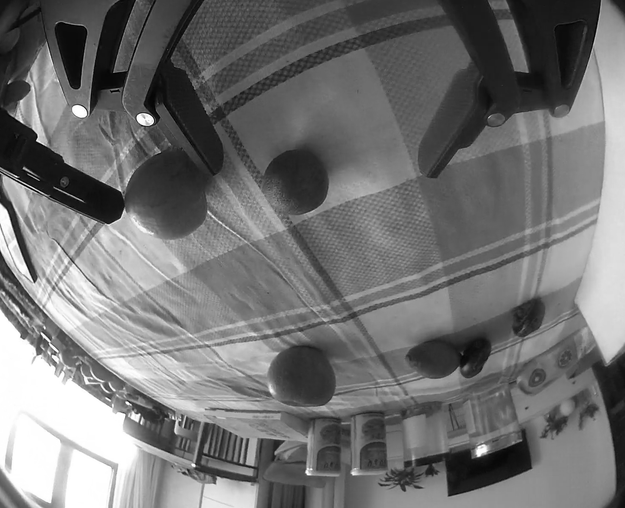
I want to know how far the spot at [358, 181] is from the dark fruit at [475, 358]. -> ~8.9 in
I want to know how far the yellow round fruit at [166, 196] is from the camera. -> ~4.4 in
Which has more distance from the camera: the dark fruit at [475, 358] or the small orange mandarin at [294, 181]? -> the dark fruit
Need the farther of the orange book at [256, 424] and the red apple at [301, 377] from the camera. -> the orange book
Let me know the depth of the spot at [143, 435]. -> ~78.0 in
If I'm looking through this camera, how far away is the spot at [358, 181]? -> ~5.5 in
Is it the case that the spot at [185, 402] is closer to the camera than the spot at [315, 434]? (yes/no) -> no
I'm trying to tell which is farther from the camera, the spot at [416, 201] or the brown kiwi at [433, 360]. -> the brown kiwi at [433, 360]
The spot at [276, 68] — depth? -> ~4.0 in
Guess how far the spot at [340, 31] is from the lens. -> ~3.5 in
